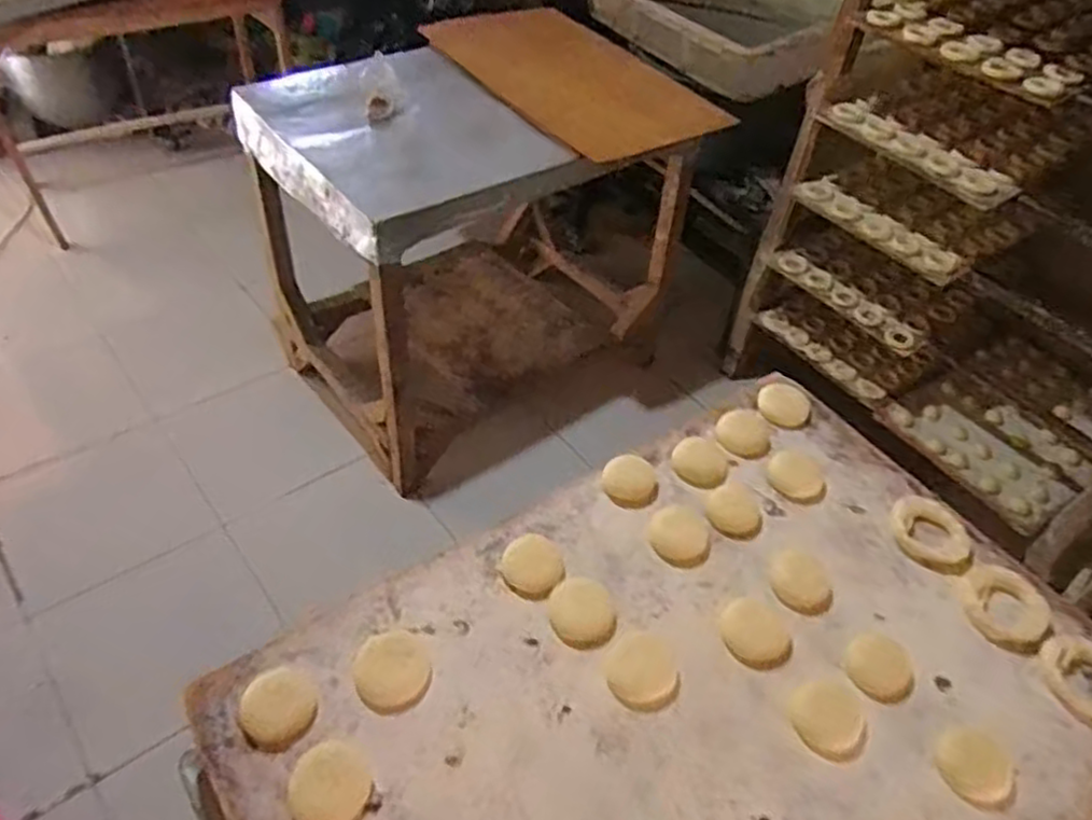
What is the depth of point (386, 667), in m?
0.527
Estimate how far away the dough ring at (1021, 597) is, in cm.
61.0
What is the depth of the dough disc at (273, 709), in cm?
50.7
